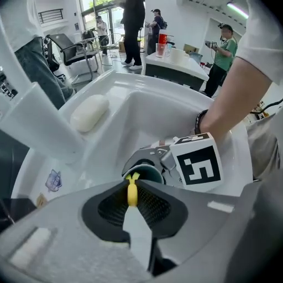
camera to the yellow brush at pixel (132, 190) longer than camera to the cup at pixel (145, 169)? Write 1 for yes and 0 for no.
0
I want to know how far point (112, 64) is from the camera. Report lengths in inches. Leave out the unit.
59.8
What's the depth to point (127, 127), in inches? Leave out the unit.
9.2
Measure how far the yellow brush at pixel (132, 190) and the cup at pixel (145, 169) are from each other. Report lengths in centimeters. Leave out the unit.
7.4
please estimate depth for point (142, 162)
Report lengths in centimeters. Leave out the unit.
17.5
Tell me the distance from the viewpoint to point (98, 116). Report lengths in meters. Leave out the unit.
0.136
